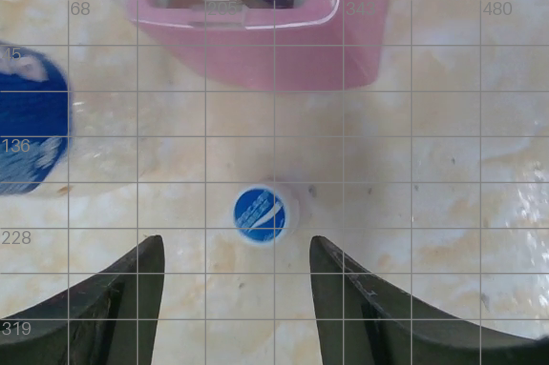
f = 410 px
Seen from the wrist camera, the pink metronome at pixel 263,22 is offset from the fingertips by 0.9 centimeters right.
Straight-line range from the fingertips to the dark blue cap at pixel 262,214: 3.9 centimeters.
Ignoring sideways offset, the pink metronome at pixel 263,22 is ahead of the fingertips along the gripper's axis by 4.3 centimeters.
